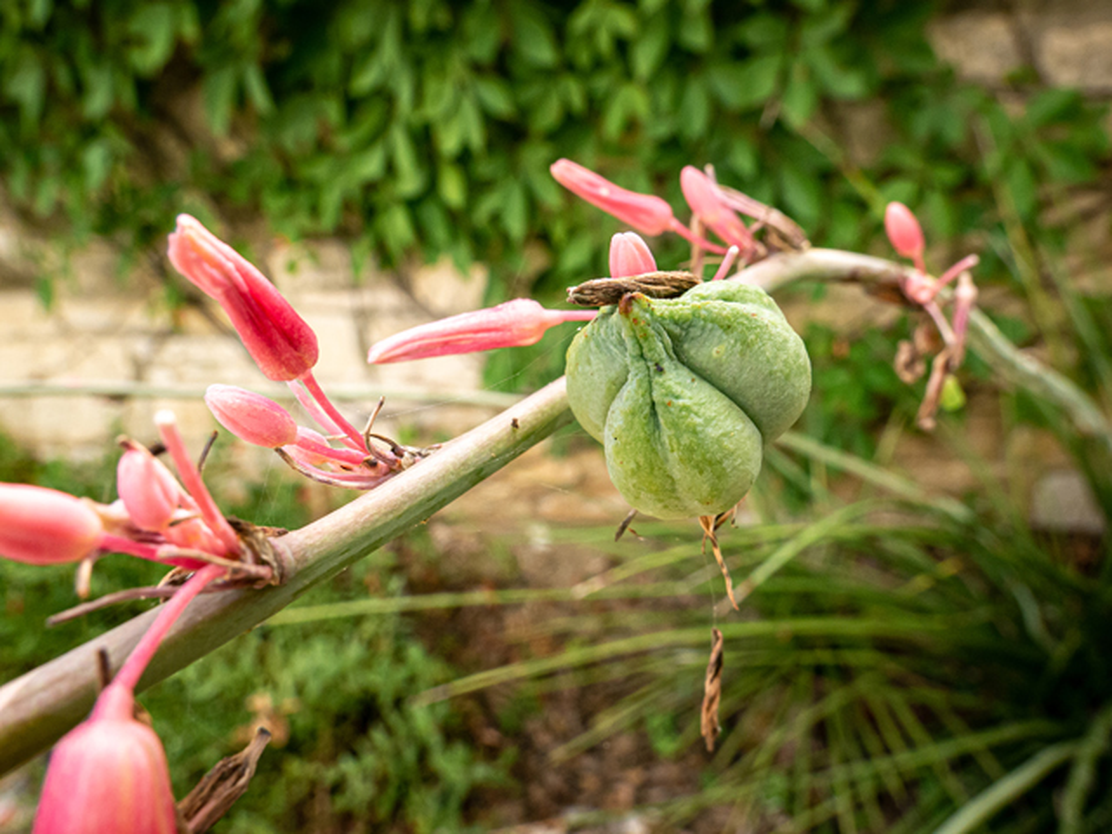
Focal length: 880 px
Length of the straight line joining the dried brown tip on pod at (x=631, y=284) and the green seed pod at (x=688, y=393)? In cm, please.
About 1.4 centimeters
Does the green seed pod at (x=688, y=393) stretch wider than 4 centimeters? True or false?
False
Please estimate the real-world length of the pink tubular bud at (x=475, y=332), taking its longest visible dimension. In cm, please.
About 2.9 centimeters
What's the span of the dried brown tip on pod at (x=631, y=284) along its longest direction? In cm, please.
About 1.5 centimeters
Depth estimate for the green seed pod at (x=688, y=393), please. In cm, please.
About 9.6 centimeters
camera to the dried brown tip on pod at (x=631, y=284) distance pls
In cm, please.
About 9.8 centimeters
Give me the depth of the pink tubular bud at (x=475, y=332). In cm, please.
About 11.2 centimeters
